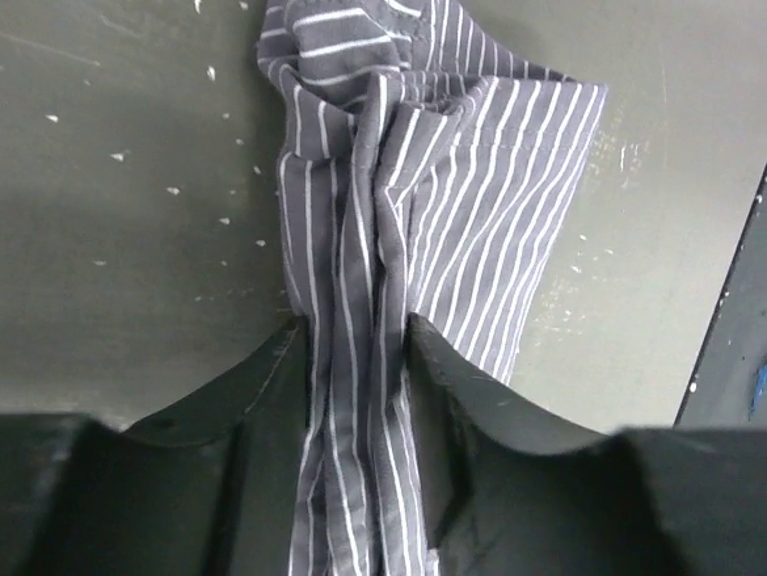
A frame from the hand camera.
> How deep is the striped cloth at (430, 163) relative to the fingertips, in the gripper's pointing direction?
Approx. 1.3 centimetres.
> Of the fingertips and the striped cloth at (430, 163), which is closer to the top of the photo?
The striped cloth at (430, 163).
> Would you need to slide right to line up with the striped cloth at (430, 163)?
yes
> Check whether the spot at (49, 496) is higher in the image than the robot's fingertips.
No.
